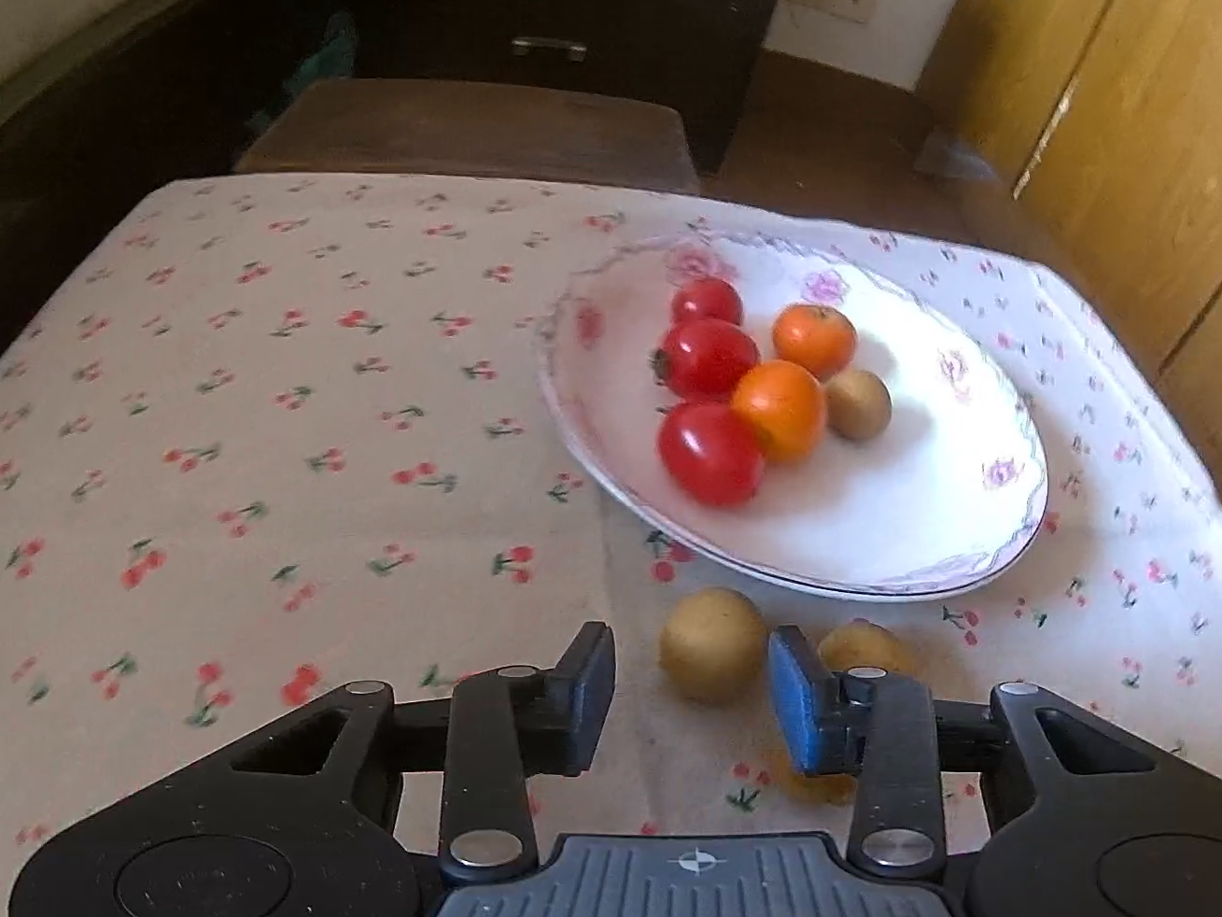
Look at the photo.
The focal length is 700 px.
From the camera's view, which side of the dark wooden stool seen at column 467, row 129 faces away from the round tan-brown fruit seen at column 710, row 651, right or left, so a sideways reach there won't hit the round tan-brown fruit seen at column 710, row 651?

Left

If I tell someone standing where the camera is to look left of the dark wooden stool seen at column 467, row 129 to find the round tan-brown fruit seen at column 710, row 651, is that correct advice?

No

